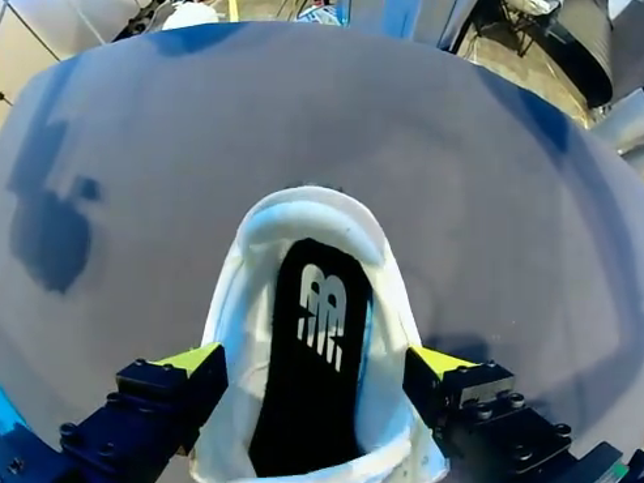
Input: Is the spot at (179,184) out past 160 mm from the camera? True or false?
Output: True.
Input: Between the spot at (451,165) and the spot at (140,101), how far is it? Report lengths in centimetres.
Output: About 33.4 cm, straight-line.
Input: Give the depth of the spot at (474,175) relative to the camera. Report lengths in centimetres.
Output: Estimated at 21.3 cm.
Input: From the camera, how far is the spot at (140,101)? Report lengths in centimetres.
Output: About 23.6 cm.
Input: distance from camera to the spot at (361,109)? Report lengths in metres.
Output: 0.226 m or so.
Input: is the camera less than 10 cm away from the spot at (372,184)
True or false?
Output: False.
